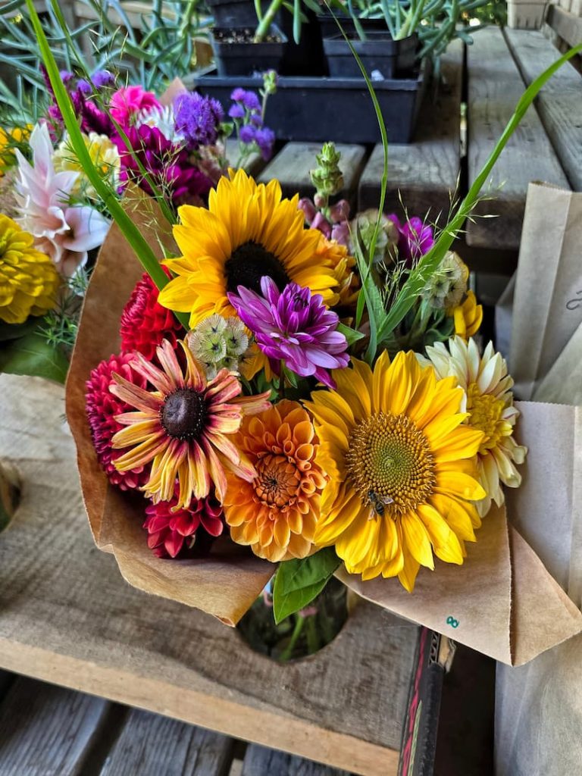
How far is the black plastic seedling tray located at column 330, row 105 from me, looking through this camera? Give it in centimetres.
approx. 104.3cm
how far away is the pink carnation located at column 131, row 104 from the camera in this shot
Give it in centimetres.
approx. 81.1cm
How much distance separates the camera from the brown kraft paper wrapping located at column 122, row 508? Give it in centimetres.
approx. 68.4cm
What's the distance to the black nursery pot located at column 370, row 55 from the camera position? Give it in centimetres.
approx. 99.8cm
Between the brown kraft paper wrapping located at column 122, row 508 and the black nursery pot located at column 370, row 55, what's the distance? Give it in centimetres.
approx. 64.8cm
